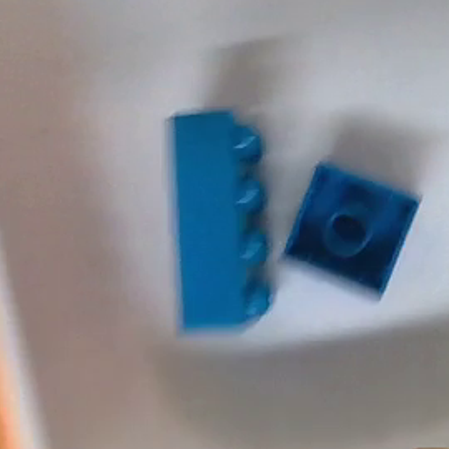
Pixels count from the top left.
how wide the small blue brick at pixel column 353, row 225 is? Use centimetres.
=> 3.2 cm
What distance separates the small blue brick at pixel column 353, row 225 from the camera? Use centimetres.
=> 19.2 cm
